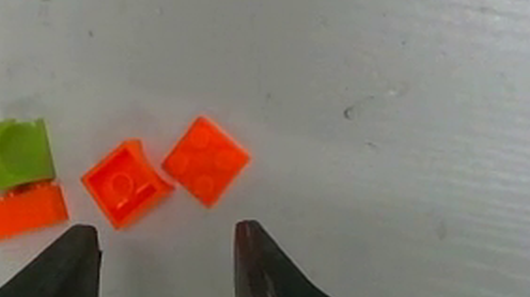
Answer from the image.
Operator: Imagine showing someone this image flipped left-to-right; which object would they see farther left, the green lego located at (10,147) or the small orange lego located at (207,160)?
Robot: the small orange lego
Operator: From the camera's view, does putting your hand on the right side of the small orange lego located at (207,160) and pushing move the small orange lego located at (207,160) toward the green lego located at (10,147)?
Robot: yes
